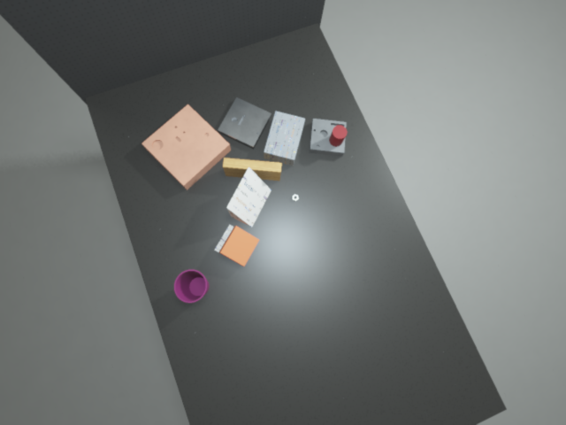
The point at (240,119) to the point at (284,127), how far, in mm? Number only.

140

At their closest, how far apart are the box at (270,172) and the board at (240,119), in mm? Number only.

65

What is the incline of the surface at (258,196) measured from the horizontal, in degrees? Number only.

60

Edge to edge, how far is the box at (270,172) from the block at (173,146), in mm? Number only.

32

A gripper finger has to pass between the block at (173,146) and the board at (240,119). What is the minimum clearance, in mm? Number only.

11

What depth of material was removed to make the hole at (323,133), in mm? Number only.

11

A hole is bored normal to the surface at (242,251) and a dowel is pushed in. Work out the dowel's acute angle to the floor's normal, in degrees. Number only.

16

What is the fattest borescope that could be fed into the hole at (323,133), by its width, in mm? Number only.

24

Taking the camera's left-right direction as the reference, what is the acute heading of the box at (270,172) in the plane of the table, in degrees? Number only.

4

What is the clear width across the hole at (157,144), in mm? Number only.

32

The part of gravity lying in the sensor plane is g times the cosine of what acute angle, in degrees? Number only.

77

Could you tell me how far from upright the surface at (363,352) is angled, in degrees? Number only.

90

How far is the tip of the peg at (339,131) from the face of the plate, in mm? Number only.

57

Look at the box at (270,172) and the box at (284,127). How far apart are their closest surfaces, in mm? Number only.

29

